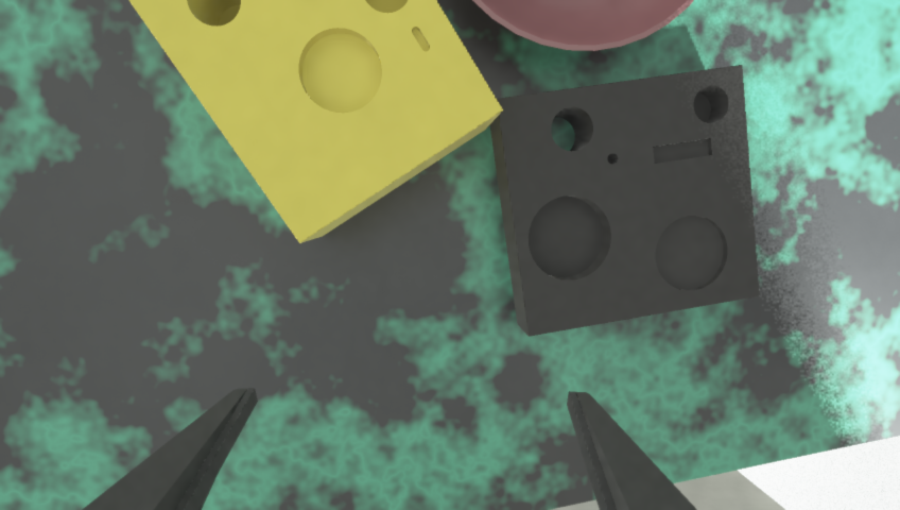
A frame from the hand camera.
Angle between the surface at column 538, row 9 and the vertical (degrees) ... 59 degrees
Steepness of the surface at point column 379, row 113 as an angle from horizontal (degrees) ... 0 degrees
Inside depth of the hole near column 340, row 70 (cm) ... 0.7 cm
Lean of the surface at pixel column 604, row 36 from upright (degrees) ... 35 degrees
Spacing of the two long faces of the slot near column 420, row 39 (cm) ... 0.4 cm
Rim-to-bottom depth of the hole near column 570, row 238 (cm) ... 1.2 cm
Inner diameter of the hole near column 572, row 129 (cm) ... 2.6 cm
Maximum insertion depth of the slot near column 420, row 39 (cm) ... 0.3 cm
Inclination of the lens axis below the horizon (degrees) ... 82 degrees
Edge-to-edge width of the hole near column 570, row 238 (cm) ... 5.2 cm
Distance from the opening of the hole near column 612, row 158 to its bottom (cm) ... 0.9 cm
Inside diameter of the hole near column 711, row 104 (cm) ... 2.3 cm
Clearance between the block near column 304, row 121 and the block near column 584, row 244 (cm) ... 0.4 cm
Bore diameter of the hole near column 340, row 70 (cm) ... 4.2 cm
